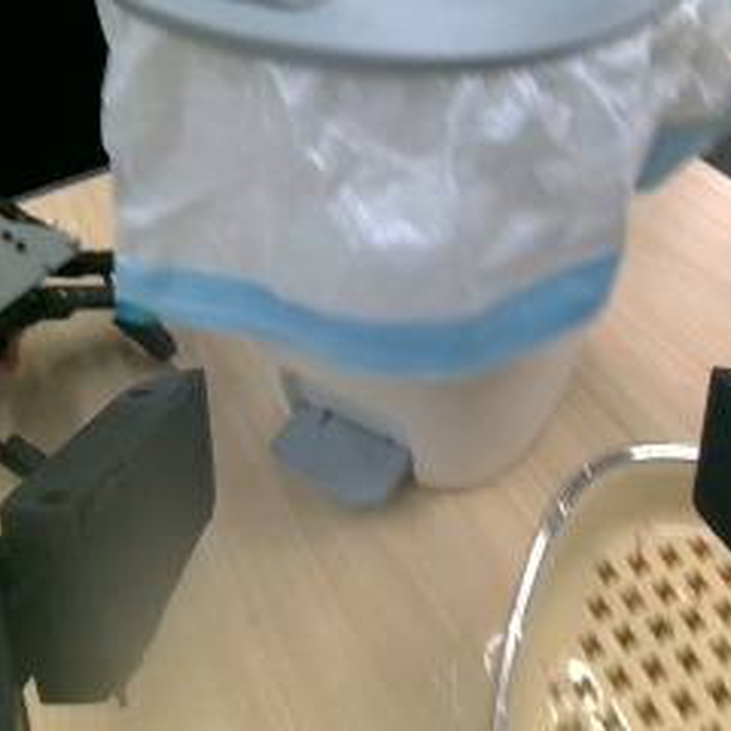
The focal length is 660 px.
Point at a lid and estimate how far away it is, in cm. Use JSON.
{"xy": [437, 35], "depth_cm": 15.6}
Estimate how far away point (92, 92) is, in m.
1.30
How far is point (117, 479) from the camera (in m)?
0.07
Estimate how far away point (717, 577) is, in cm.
21.4
